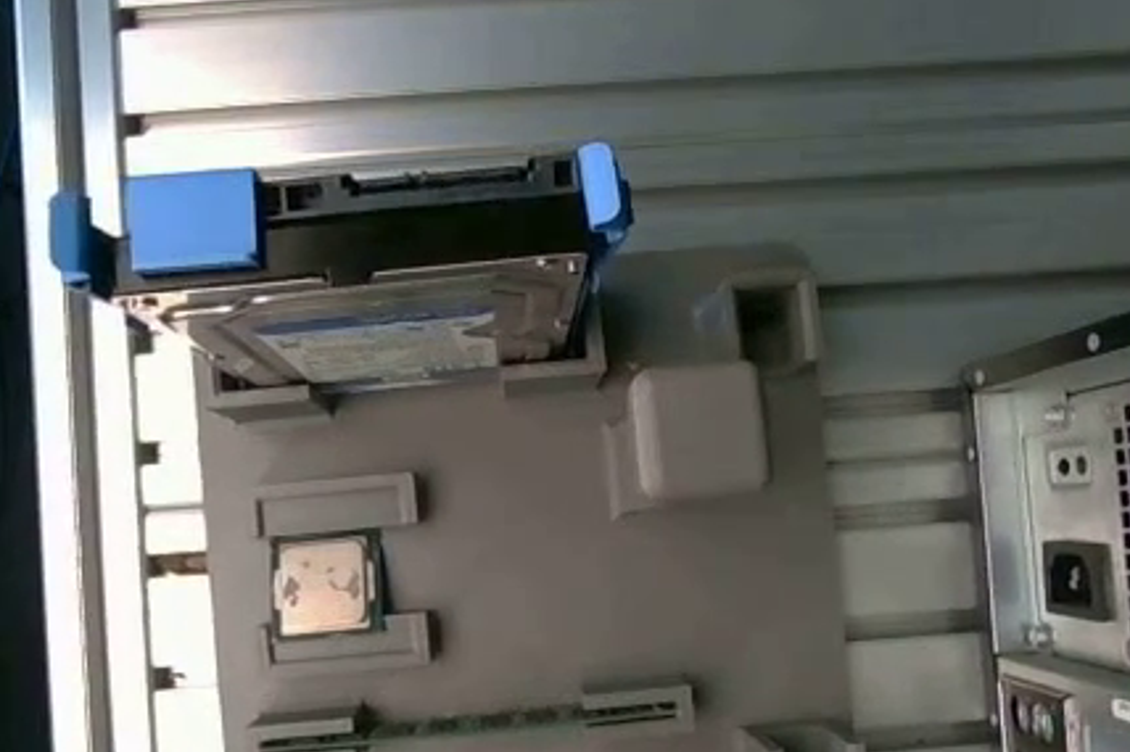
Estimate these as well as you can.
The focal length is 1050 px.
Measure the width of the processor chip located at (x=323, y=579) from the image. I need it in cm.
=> I'd estimate 3 cm.
